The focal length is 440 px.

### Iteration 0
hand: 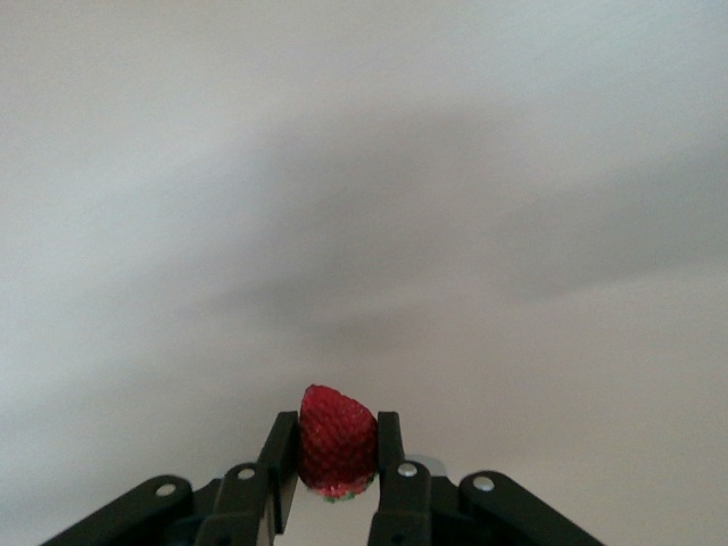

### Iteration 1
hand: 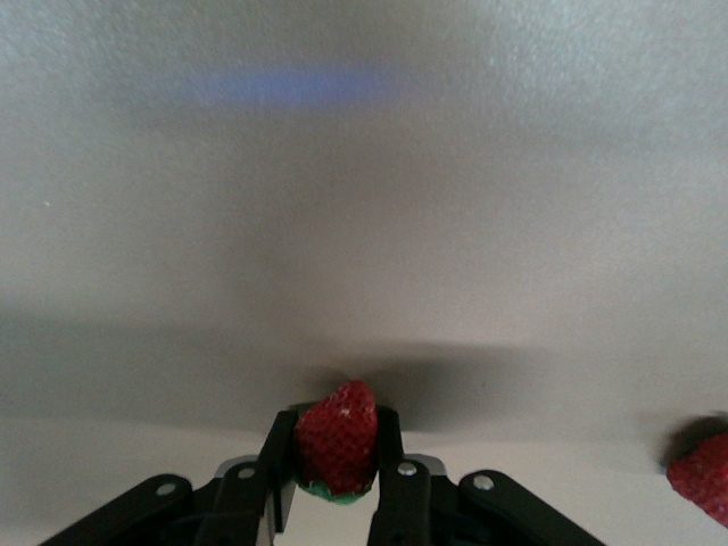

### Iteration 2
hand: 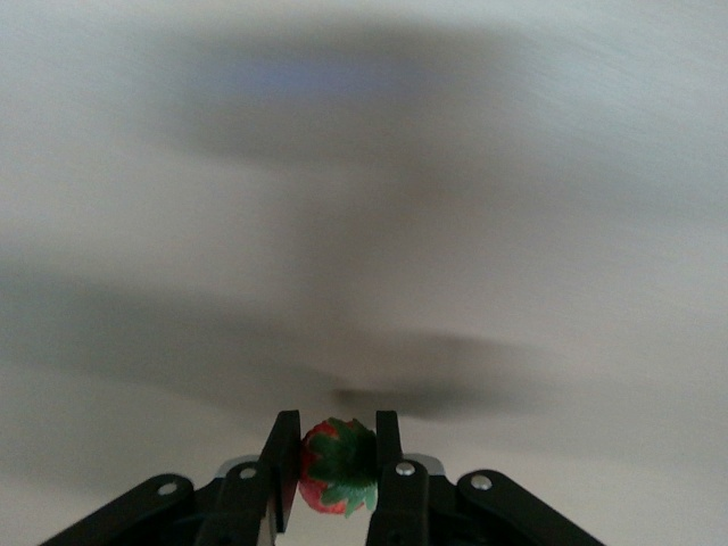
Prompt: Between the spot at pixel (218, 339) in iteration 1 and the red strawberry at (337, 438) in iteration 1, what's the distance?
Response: 5.0 centimeters

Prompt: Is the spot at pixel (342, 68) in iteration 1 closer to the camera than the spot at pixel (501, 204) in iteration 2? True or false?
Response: true

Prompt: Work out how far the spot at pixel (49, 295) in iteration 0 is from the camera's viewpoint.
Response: 32.9 centimeters

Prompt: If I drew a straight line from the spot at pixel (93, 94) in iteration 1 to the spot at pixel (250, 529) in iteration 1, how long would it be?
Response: 10.8 centimeters

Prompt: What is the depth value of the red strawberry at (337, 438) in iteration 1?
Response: 13.2 centimeters

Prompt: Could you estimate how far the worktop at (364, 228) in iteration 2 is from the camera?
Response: 14.3 centimeters

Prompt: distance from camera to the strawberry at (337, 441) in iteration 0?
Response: 14.3 centimeters

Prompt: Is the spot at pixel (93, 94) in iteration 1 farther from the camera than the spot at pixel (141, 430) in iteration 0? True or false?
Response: false

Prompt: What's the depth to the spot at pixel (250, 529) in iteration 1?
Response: 8.8 centimeters

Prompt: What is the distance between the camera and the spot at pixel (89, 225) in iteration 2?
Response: 15.7 centimeters

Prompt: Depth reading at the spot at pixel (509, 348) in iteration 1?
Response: 13.9 centimeters

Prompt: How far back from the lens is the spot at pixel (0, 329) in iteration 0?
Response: 35.3 centimeters

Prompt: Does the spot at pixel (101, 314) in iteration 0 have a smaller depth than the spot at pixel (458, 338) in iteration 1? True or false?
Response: false

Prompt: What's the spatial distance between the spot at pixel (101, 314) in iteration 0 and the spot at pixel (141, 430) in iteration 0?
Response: 10.8 centimeters

